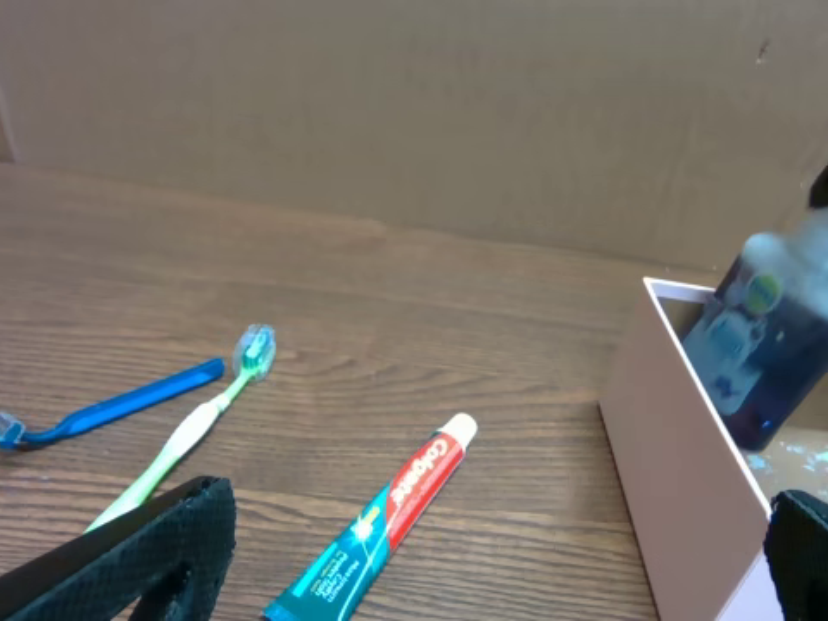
> Assuming grippers parked at each side edge of the image and the closer one picks things up, will the left gripper pick up the bottle at column 790, row 309?
no
> Which gripper side, left or right, should face away from the toothpaste tube for a sideways push, as the camera sees it?
right
> After mirroring the image left-to-right, would the bottle at column 790, row 309 sit to the left or right of the toothpaste tube?
left
> After mirroring the image top-to-bottom, which would appear higher, the bottle at column 790, row 309 or the toothpaste tube?
the toothpaste tube
